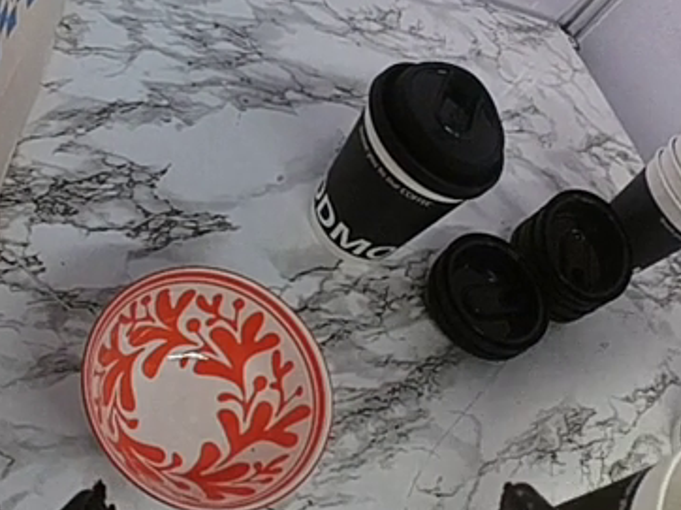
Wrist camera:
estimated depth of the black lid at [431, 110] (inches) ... 13.3
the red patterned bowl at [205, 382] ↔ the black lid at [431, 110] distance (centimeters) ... 18.6
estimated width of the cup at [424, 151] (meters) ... 0.076
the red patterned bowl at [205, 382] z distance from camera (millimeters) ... 310
